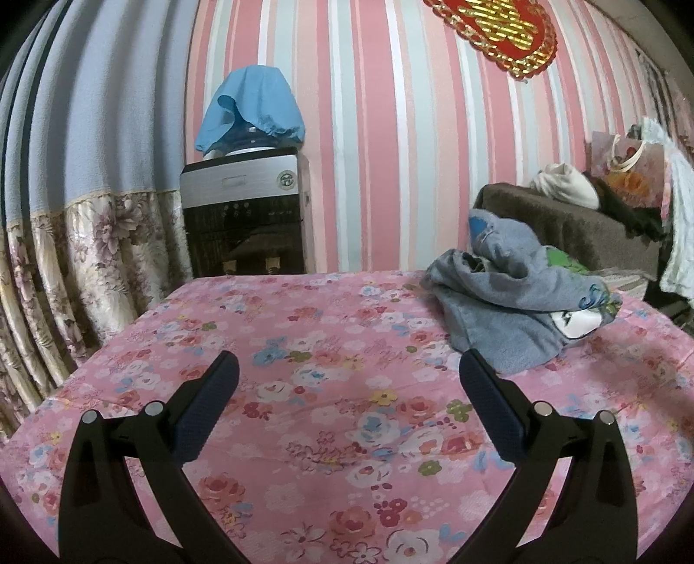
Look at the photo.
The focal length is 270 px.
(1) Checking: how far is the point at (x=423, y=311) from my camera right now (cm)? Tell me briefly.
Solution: From the viewpoint of this photo, the point at (x=423, y=311) is 39.1 centimetres away.
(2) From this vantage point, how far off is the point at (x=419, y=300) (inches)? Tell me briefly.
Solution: Seen from the camera, the point at (x=419, y=300) lies at a depth of 16.9 inches.
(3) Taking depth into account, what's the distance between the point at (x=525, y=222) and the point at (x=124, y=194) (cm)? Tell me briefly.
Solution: Measured in 3D, the distance from the point at (x=525, y=222) to the point at (x=124, y=194) is 112.3 centimetres.
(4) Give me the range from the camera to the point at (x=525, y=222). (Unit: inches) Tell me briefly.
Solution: Looking through the camera, the point at (x=525, y=222) is about 25.7 inches away.
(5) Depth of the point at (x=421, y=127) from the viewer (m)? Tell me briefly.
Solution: The depth of the point at (x=421, y=127) is 0.869 metres.
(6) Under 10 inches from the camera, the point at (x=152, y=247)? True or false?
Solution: false
